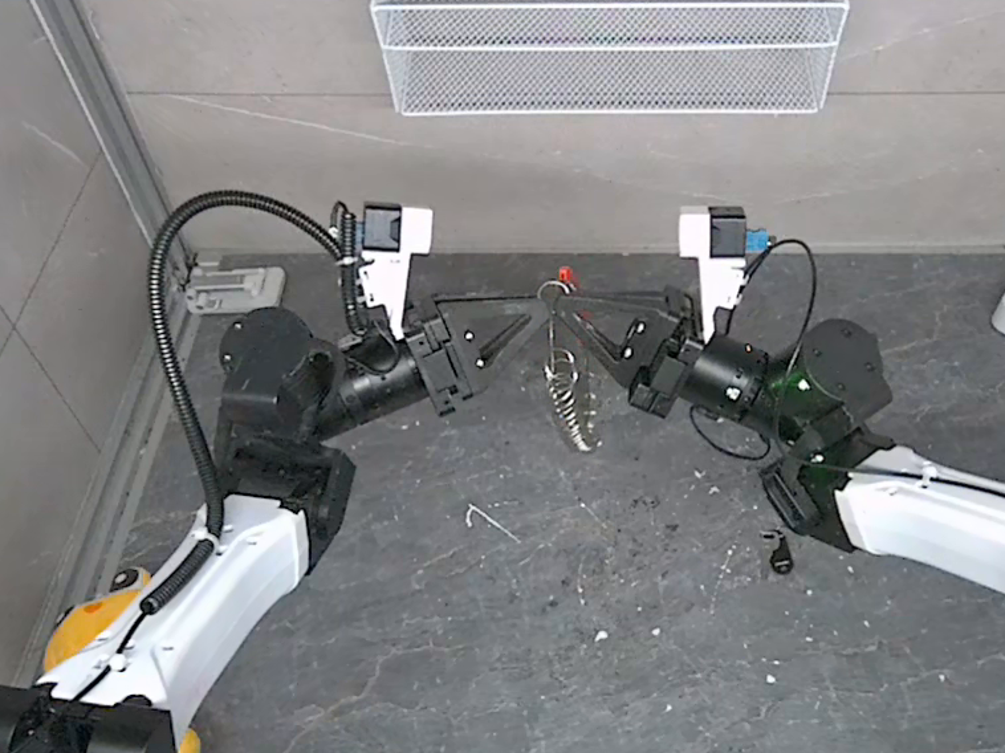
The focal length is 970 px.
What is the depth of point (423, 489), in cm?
101.7
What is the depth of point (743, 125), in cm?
112.3
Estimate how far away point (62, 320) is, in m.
1.02
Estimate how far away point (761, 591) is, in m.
0.94
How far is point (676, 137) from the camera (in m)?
1.14
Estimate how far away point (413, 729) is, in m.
0.86
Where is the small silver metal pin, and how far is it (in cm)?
(472, 508), 100.2 cm
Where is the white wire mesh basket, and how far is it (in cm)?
(455, 36), 96.3 cm
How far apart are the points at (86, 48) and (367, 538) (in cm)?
59.1
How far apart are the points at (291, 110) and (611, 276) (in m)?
0.43
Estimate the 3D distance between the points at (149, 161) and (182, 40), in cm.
18.0
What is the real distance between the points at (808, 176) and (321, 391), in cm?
74.3
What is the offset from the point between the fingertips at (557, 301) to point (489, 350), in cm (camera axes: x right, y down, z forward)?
-5.1, 3.6, 1.9
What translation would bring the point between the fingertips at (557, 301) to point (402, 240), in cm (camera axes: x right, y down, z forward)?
-10.4, -4.0, -4.2
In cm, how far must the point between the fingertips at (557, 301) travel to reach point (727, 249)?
12.7
